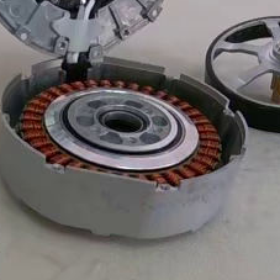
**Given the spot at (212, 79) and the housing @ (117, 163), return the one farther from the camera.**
the spot at (212, 79)

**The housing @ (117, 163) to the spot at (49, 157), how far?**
2.4 centimeters

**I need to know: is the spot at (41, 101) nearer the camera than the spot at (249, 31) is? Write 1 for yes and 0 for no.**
1

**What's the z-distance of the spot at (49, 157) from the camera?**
16.8 centimeters

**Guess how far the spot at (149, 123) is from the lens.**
19.4 centimeters

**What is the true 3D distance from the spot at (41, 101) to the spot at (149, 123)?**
4.6 centimeters

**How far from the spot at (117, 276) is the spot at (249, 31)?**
18.9 centimeters

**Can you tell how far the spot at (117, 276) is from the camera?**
15.7 centimeters

